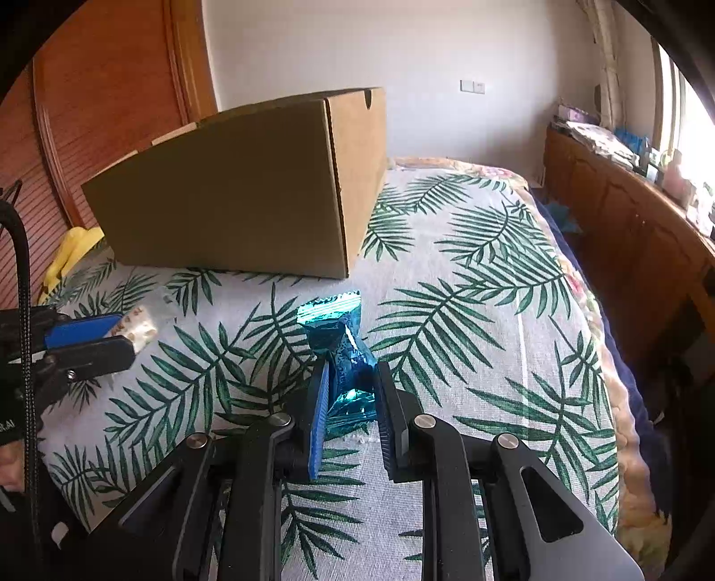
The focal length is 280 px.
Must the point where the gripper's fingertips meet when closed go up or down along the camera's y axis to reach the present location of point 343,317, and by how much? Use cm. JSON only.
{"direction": "up", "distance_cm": 2.7}

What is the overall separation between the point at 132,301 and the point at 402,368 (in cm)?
25.1

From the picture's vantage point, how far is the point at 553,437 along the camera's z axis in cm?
9.7

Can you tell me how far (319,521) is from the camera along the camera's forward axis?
0.087m

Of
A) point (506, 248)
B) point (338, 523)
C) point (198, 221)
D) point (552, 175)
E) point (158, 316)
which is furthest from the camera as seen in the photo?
point (552, 175)

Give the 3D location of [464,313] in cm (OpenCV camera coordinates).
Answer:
(7.2, 1.1, 16.5)

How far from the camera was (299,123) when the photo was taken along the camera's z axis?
0.120 meters

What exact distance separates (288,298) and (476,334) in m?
0.126

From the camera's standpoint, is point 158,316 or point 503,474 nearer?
point 503,474

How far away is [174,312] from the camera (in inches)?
5.01

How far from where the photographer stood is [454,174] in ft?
1.056

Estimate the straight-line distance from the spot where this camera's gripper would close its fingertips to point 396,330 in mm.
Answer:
44

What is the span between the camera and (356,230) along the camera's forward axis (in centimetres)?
20.2

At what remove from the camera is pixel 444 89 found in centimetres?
138.1

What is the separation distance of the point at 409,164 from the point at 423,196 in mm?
965

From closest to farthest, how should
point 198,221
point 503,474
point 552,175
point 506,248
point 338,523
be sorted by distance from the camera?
point 503,474
point 338,523
point 198,221
point 506,248
point 552,175

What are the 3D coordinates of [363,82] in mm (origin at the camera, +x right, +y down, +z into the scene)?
(93, -1472, 1466)

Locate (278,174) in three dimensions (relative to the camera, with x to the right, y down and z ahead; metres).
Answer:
(-0.041, -0.071, 0.144)

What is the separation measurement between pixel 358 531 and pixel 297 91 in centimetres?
222.7

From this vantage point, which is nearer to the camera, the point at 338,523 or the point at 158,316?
the point at 338,523

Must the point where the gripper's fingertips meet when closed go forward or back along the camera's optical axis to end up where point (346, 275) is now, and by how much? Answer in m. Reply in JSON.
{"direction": "forward", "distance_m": 0.065}

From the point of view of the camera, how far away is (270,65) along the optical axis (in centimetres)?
143.5

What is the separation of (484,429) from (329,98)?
18.1 centimetres

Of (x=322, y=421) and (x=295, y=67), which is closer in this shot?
(x=322, y=421)

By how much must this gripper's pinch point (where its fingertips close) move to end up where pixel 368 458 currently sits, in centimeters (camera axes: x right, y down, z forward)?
(0.7, 3.6, -2.1)

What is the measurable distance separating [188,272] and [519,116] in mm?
2130

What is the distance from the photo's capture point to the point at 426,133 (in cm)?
165.1
